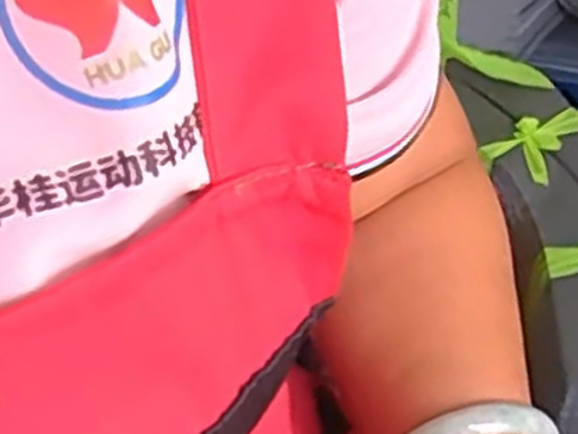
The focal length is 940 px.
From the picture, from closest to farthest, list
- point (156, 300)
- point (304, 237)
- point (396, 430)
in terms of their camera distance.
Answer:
1. point (156, 300)
2. point (304, 237)
3. point (396, 430)

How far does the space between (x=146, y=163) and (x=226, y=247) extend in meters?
0.033

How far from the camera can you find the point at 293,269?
23.9cm

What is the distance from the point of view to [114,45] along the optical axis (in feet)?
0.603

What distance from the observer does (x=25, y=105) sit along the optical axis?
0.187 meters

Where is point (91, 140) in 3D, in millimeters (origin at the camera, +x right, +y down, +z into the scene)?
(-39, -15, 189)

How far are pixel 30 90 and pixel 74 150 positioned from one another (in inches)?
0.55

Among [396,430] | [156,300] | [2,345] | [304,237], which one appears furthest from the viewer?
[396,430]

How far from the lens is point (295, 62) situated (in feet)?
0.686

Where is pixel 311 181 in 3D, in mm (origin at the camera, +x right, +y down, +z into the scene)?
(5, -8, 221)

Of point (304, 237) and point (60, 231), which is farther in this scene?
point (304, 237)

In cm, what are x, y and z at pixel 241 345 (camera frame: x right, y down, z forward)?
(-1.1, 3.1, 22.7)

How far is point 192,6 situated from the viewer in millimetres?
200

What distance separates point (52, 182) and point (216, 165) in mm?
36

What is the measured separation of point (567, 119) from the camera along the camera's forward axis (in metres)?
1.157

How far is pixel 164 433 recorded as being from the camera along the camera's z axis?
0.207m

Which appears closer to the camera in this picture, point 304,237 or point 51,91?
point 51,91

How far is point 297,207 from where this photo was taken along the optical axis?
0.228 m

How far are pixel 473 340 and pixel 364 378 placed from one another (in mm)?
44

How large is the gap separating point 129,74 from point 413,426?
0.193m

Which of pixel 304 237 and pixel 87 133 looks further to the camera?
pixel 304 237

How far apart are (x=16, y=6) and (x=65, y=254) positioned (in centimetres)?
4.8

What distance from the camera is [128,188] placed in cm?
19.1
